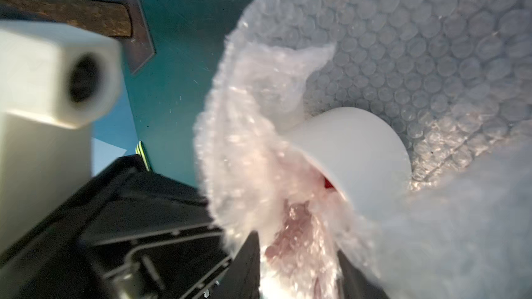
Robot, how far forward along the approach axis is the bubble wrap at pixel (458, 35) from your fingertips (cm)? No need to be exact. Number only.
5

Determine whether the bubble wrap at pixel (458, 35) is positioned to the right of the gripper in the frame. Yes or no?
yes

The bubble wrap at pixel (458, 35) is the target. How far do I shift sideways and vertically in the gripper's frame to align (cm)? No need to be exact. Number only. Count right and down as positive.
8, -8

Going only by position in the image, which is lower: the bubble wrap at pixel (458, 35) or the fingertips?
the fingertips

